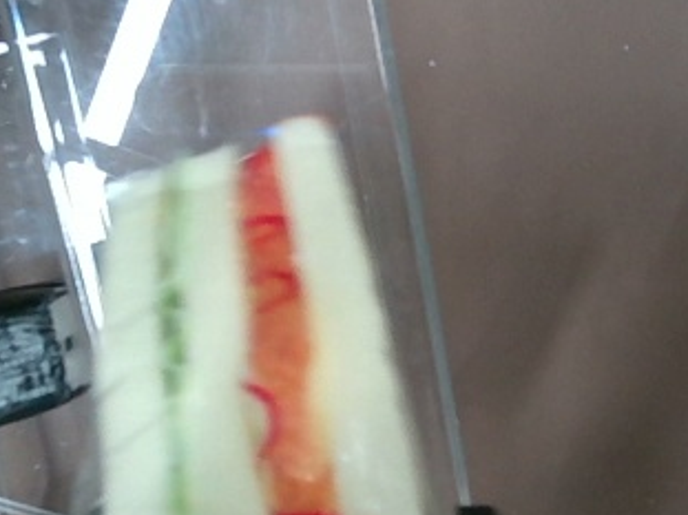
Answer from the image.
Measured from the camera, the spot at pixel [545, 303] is 340 mm away.
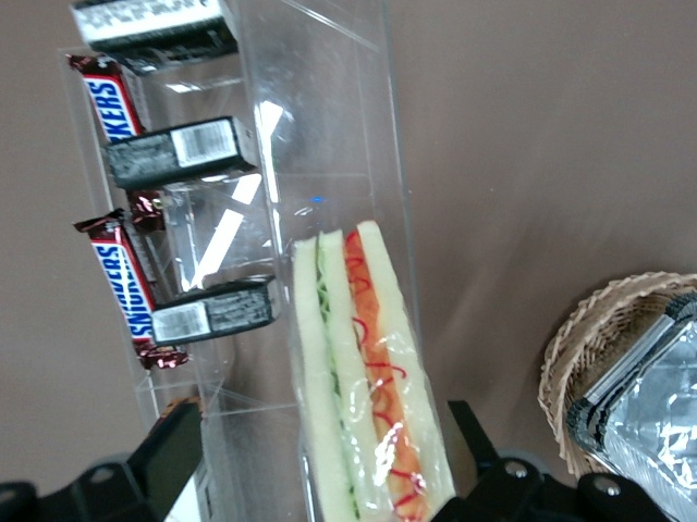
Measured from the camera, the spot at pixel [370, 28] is 353 mm away.
